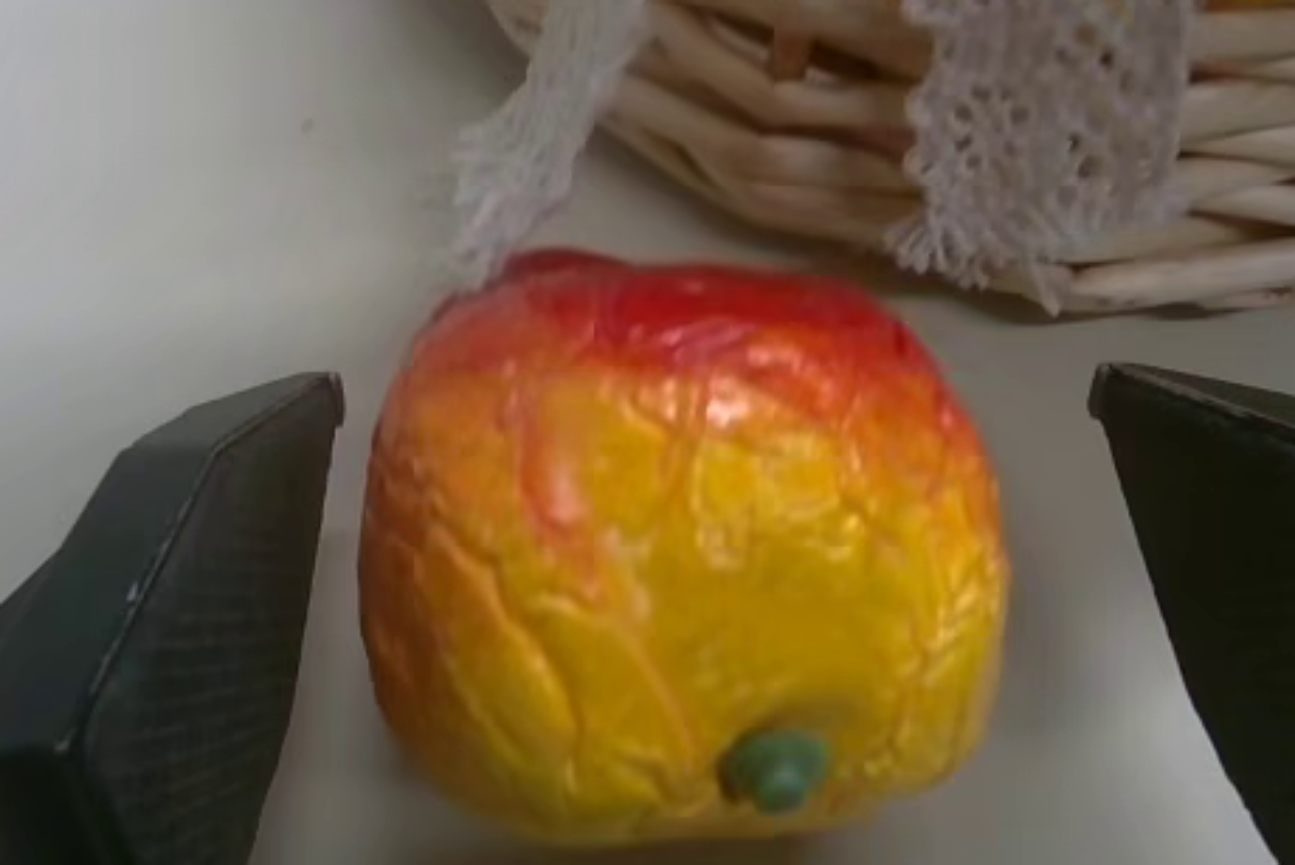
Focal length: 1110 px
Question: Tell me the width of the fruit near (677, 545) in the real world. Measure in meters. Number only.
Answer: 0.048

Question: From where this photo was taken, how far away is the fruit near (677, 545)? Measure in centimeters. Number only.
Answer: 7.3

